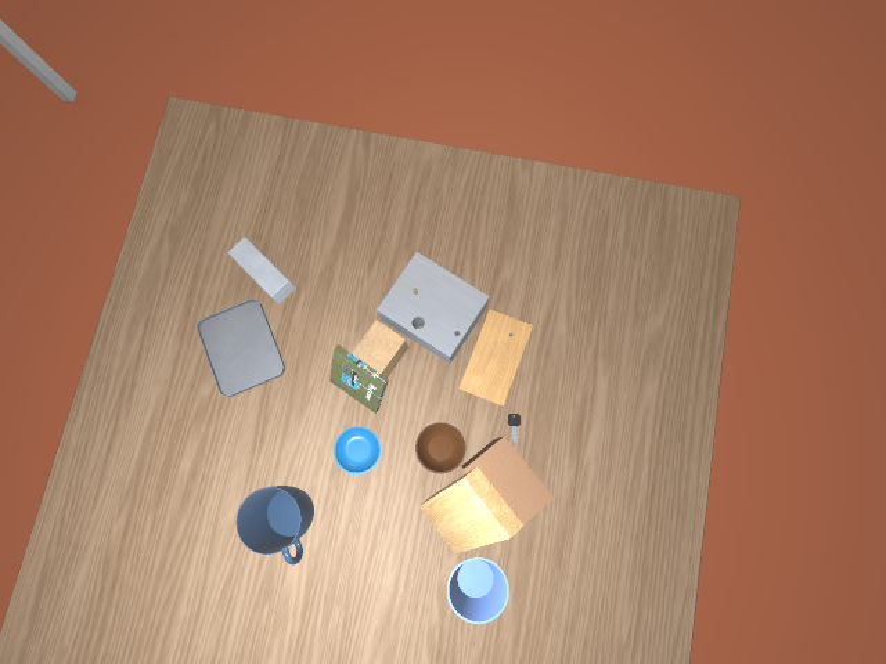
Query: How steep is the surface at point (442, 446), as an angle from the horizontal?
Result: 0°
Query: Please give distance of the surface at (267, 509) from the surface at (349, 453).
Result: 16cm
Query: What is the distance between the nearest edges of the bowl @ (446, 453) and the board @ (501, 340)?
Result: 6cm
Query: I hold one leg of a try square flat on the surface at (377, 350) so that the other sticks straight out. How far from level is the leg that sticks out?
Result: 90°
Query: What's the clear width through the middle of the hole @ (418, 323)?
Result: 2cm
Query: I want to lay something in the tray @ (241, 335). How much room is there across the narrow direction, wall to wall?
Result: 11cm
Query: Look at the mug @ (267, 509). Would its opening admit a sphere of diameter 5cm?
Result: Yes
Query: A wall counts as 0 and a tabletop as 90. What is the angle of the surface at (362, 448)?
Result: 90°
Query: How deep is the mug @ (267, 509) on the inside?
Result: 12cm
